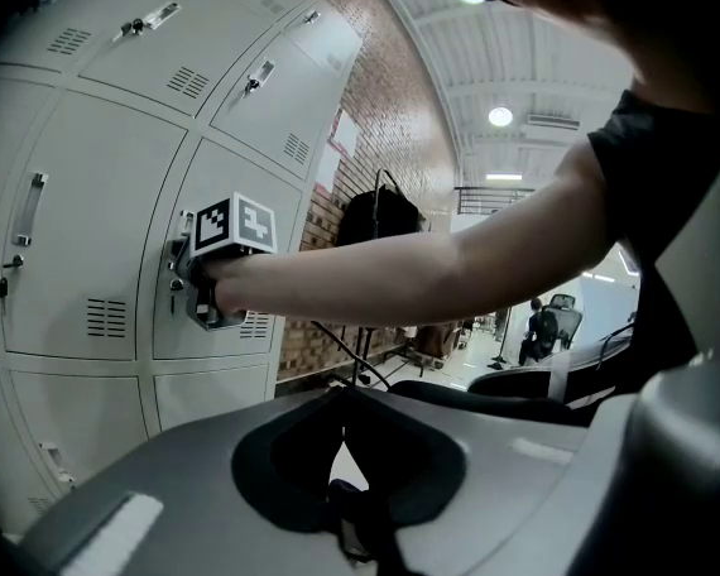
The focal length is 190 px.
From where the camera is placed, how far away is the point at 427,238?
0.15 m

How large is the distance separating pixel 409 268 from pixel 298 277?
0.09 metres

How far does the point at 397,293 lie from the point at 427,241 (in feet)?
0.17

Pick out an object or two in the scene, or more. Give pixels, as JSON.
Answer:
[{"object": "brick wall", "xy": [383, 67]}, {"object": "black stand", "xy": [383, 219]}]

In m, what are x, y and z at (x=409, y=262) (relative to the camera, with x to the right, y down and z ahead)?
(0.039, -0.020, 0.146)

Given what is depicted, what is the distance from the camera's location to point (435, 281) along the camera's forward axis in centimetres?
14.2

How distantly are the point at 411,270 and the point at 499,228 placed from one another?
81 mm

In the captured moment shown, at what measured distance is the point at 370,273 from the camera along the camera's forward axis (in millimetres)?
150

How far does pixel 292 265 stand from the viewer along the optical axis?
15.9 centimetres

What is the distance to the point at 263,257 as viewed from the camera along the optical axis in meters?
0.17

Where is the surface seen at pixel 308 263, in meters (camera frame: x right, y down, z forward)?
(-0.044, -0.021, 0.159)

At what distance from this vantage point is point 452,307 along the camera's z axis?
147 mm

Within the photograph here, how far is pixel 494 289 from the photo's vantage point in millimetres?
134

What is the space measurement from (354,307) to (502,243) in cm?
12.8

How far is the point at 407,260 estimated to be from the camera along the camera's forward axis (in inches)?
5.77
